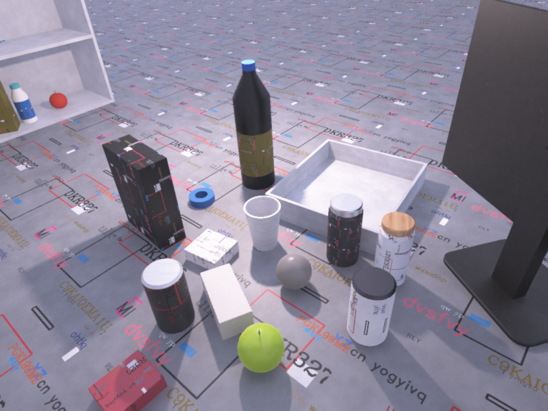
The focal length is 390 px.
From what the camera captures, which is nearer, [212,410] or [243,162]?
[212,410]

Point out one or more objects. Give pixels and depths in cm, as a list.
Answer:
- ball (294,271): 69.4 cm
- box (211,250): 79.2 cm
- cup (263,226): 77.2 cm

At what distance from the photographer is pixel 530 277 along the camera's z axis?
652 mm

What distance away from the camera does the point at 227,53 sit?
6.648 feet

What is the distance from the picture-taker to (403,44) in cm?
200.7

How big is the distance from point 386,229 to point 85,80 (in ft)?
4.83

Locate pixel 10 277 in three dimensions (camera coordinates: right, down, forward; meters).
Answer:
(-0.539, 0.147, 0.799)

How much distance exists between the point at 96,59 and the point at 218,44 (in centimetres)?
86.9

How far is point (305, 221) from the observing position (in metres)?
0.86

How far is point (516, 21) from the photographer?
1.956 feet

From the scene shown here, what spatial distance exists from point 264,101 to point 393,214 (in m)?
0.39

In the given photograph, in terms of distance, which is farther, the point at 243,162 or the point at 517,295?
the point at 243,162

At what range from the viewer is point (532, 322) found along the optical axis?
64.1 centimetres

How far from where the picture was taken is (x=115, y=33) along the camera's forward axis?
8.323 feet

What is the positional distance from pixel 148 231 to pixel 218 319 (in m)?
0.31

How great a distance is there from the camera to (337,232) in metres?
0.72

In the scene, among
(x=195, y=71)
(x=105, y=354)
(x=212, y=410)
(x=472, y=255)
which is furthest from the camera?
(x=195, y=71)

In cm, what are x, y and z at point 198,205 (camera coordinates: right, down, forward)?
(-18.5, 0.1, 95.2)
